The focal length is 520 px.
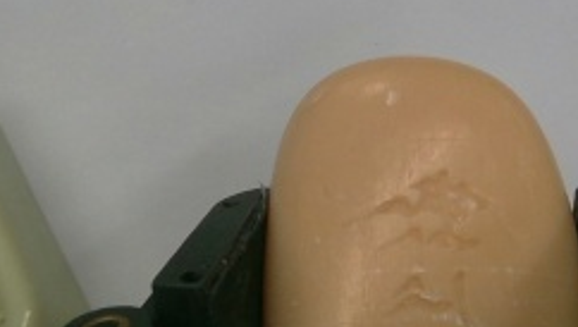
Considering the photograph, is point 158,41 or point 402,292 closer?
point 402,292

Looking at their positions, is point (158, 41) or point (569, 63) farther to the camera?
point (158, 41)

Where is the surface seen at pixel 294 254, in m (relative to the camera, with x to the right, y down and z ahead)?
(0.001, 0.014, 0.081)

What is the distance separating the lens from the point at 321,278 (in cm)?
7.6

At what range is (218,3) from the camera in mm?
227

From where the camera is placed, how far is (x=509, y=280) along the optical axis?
7.2cm

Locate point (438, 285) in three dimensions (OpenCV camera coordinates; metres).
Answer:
(0.022, 0.018, 0.072)

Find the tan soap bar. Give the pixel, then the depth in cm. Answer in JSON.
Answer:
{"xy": [431, 292], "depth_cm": 7.2}

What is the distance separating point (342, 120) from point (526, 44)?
14.9 centimetres

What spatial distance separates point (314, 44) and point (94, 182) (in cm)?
9.7

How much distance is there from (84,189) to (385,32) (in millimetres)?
127

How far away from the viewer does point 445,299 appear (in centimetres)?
7.1

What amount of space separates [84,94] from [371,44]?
0.365 ft

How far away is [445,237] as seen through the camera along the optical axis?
0.245ft

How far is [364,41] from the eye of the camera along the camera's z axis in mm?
210

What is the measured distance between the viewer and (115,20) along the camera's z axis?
228 mm

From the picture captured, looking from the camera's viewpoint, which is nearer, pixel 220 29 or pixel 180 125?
pixel 180 125

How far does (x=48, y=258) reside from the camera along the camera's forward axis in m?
0.164
